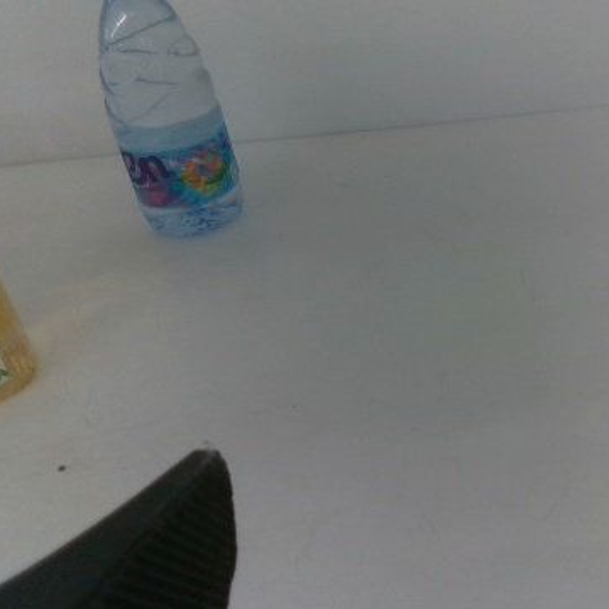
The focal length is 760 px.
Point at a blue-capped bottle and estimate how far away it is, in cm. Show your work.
Position in the image: (163, 107)
Edges: (114, 130), (213, 96)
Span in the image = sqrt((213 - 114)^2 + (130 - 96)^2) = 105 px
Real span: about 6.2 cm
Distance = focal length * real span / span in the image = 760 * 6.2 / 105 = 44.9 cm
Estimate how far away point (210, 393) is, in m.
0.365
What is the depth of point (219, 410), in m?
0.355
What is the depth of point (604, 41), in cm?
58.2
